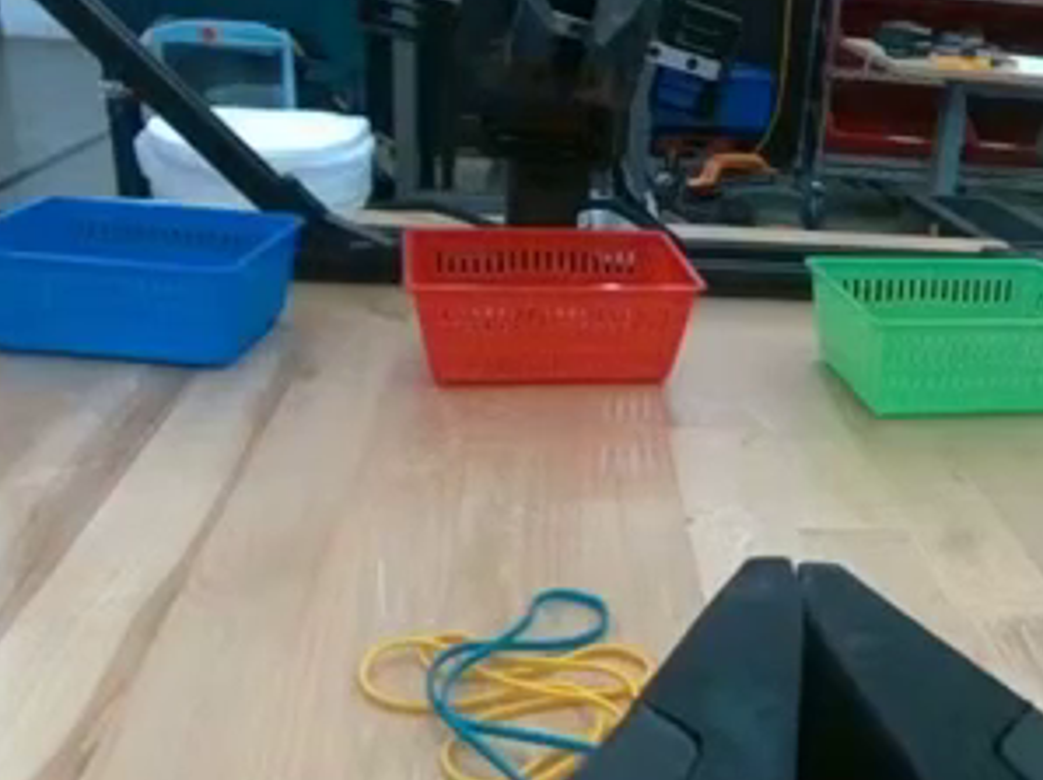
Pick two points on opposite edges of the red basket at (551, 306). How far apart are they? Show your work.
Real size ≈ 13.7 cm
Edges: (418, 306), (691, 306)
Size in the image = 691 - 418 = 273 px
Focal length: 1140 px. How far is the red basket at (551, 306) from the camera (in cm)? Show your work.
Depth = focal length × real size / size in the image = 1140 × 13.7 / 273 = 57.2 cm
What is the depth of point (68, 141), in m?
3.880
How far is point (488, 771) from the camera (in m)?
0.329
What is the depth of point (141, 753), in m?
0.324
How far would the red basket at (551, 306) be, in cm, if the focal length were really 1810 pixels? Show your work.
Depth = focal length × real size / size in the image = 1810 × 13.7 / 273 = 90.8 cm
